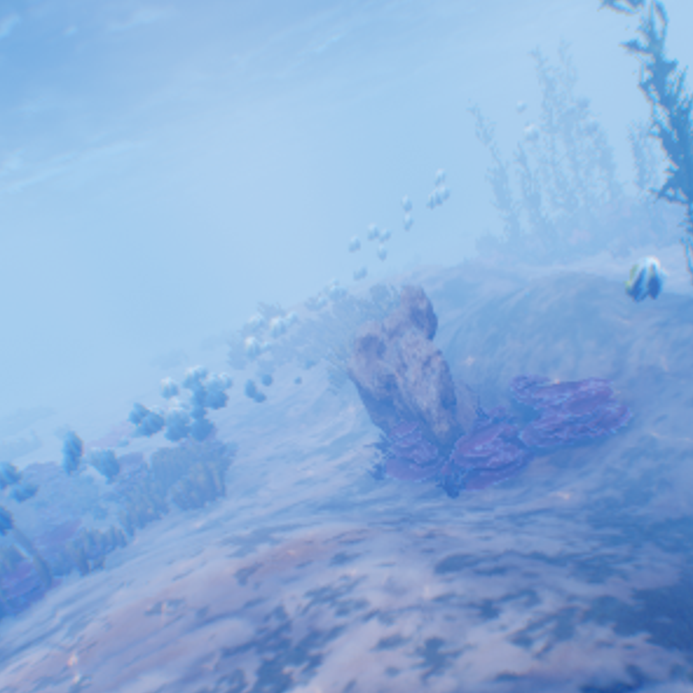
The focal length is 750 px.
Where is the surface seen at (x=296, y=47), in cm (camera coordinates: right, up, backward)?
(-219, 1412, -3802)

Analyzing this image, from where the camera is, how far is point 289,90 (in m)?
47.9

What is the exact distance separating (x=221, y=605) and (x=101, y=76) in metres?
28.6

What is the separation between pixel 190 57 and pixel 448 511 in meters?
28.2

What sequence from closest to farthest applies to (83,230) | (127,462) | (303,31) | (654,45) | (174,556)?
(174,556) → (654,45) → (127,462) → (303,31) → (83,230)

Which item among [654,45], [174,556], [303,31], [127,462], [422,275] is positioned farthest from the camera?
[303,31]

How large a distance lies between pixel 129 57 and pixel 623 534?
2800cm

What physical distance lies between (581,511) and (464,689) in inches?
198

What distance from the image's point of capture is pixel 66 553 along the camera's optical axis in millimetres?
15028

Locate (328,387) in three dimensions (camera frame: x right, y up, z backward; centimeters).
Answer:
(-40, -124, -2088)

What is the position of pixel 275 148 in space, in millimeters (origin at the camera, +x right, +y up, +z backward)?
(-6341, 18264, -74034)

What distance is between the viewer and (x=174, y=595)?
7649 millimetres

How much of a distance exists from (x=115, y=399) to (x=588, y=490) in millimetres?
32551

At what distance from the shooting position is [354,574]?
6.67 meters

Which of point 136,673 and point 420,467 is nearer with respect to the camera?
point 136,673

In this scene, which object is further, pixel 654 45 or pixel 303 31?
pixel 303 31

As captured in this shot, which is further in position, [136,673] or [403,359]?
[403,359]

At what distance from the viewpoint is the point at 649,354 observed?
1160cm

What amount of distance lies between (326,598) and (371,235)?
19.2m

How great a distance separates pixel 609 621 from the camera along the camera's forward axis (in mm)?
5035

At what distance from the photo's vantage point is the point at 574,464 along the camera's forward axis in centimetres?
1065

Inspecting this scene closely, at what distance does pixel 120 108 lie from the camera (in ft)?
123

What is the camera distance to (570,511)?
29.9 feet
